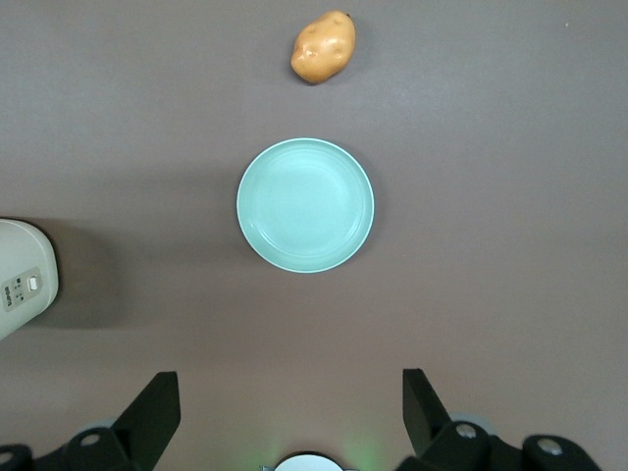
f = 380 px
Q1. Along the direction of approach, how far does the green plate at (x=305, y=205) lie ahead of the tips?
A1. 41.5 centimetres or so.

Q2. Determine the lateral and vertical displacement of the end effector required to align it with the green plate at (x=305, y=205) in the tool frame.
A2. Shift 1.1 centimetres left and 4.6 centimetres up.

